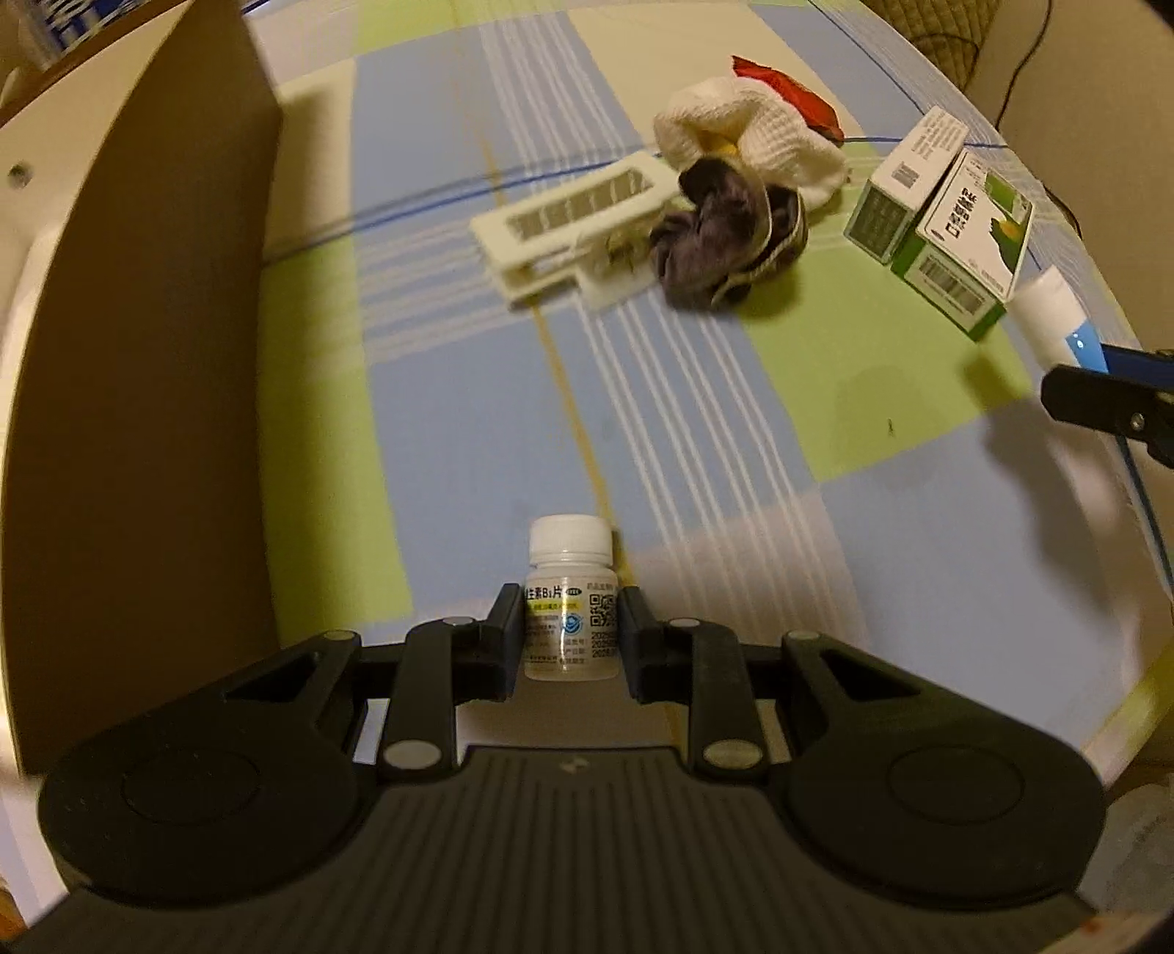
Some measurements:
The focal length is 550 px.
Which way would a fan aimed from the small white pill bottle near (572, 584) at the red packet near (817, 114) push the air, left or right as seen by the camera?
Right.

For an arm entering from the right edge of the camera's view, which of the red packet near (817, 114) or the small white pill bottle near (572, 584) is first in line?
The red packet.

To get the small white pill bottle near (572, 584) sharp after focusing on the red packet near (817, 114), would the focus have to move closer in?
Yes.

